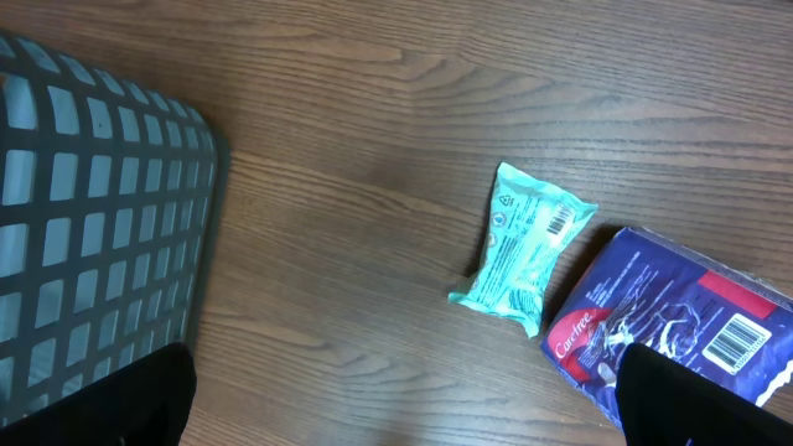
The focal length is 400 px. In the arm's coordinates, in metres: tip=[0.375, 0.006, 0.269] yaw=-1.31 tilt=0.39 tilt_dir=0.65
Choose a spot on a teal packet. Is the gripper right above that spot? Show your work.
Teal packet: at (540, 216)
Going straight down, the gripper lands at: (444, 232)
Error right in the picture ≈ 0.079 m
Error up in the picture ≈ 0.018 m
Picture right, in the arm's axes = (cos(yaw), sin(yaw)) = (cos(-1.31), sin(-1.31)) = (0.258, -0.966)
Picture up, in the arm's axes = (-sin(yaw), cos(yaw)) = (0.966, 0.258)
Move = error right × picture right + error up × picture up = 0.079 × (0.258, -0.966) + 0.018 × (0.966, 0.258) = (0.038, -0.072) m
New position = tip + move = (0.375, 0.006) + (0.038, -0.072) = (0.413, -0.066) m
Distance to move = √(0.038² + (-0.072)²) = 0.081 m
Lined up (within 0.02 m)? 0.081 ≥ 0.02, so no
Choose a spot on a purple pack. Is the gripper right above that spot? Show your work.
Purple pack: at (659, 297)
Going straight down, the gripper lands at: (444, 232)
Error right in the picture ≈ 0.149 m
Error up in the picture ≈ -0.031 m
Picture right, in the arm's axes = (cos(yaw), sin(yaw)) = (cos(-1.31), sin(-1.31)) = (0.258, -0.966)
Picture up, in the arm's axes = (-sin(yaw), cos(yaw)) = (0.966, 0.258)
Move = error right × picture right + error up × picture up = 0.149 × (0.258, -0.966) + (-0.031) × (0.966, 0.258) = (0.008, -0.152) m
New position = tip + move = (0.375, 0.006) + (0.008, -0.152) = (0.383, -0.146) m
Distance to move = √(0.008² + (-0.152)²) = 0.152 m
Lined up (within 0.02 m)? 0.152 ≥ 0.02, so no
